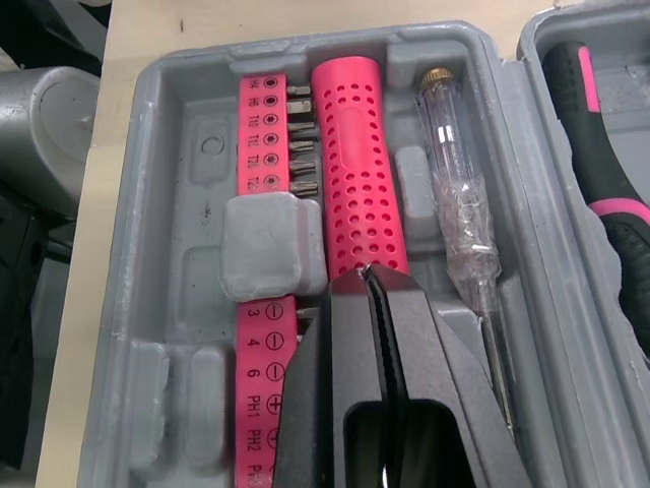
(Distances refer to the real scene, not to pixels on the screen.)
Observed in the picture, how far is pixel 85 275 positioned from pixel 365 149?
102mm

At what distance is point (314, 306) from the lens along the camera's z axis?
11.4 cm

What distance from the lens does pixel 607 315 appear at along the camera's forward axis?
9.8 centimetres

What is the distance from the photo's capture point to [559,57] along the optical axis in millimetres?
128

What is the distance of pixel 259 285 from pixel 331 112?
2.38 inches

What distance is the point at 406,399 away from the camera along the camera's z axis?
5.8 centimetres

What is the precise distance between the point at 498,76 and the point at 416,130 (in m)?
0.03

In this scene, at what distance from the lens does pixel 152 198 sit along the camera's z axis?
4.93 inches

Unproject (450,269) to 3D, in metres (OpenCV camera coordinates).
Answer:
(0.034, 0.006, 0.111)

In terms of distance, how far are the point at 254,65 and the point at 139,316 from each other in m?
0.09

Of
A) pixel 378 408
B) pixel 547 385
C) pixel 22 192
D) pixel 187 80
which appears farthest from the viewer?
pixel 22 192

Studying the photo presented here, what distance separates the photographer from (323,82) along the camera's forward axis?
0.440 feet

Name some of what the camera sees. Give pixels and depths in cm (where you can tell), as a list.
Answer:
- clear tester screwdriver [457, 194]
- pink perforated handle [355, 173]: 11.9 cm
- pink bit strip [266, 133]: 13.0 cm

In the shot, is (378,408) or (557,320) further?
(557,320)

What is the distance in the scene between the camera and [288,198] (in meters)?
0.12

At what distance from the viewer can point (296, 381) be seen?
64mm

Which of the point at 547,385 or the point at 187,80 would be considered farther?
the point at 187,80

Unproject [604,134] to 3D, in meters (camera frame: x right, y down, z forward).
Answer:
(0.081, -0.033, 0.116)
